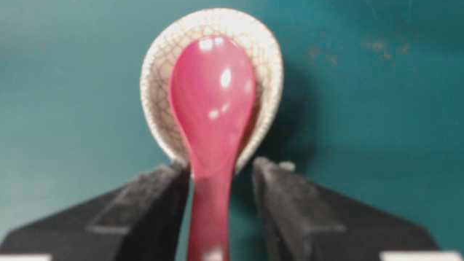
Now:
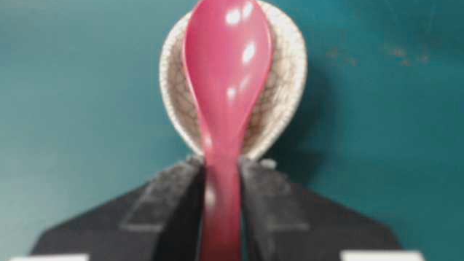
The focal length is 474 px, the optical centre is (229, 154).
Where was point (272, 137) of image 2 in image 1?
[253, 145]
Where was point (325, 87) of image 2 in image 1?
[308, 88]
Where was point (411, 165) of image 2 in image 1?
[397, 159]
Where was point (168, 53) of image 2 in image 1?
[148, 72]
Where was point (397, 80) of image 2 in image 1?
[378, 74]
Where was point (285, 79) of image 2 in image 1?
[263, 85]
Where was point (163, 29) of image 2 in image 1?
[146, 46]
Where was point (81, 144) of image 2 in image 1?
[73, 168]
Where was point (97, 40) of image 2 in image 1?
[83, 63]
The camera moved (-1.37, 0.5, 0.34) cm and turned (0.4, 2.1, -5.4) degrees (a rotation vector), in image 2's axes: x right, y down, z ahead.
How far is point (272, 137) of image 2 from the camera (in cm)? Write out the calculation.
Same point in image 1: (253, 145)
Lens distortion: small
Corrected for the turn = (253, 145) rotated by (-0.4, -2.1, 5.4) degrees = (236, 150)
Shift in x = 236 - 272 = -36 px
Pixels from centre = 236 - 229 = 7 px
Depth = (focal length * move right - pixels from centre * move ahead) / shift = (474 * (-1.37) - 7 * 0.34) / (-36) = (-649.38 - 2.38) / (-36) = -651.76 / (-36) = 18.1 cm
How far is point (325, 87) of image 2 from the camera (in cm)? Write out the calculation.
Same point in image 1: (308, 88)
Lens distortion: small
Corrected for the turn = (308, 88) rotated by (-0.4, -2.1, 5.4) degrees = (296, 99)
Shift in x = 296 - 325 = -29 px
Pixels from centre = 296 - 229 = 67 px
Depth = (focal length * move right - pixels from centre * move ahead) / shift = (474 * (-1.37) - 67 * 0.34) / (-29) = (-649.38 - 22.78) / (-29) = -672.16 / (-29) = 23.2 cm
